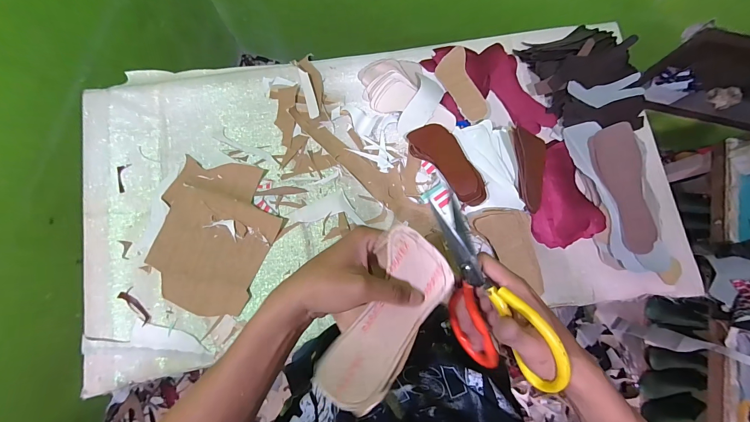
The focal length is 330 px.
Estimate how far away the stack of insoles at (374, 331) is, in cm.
28.1
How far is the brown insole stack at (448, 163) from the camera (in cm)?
67.2
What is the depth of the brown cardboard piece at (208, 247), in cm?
65.9
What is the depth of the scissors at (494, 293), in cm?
31.7
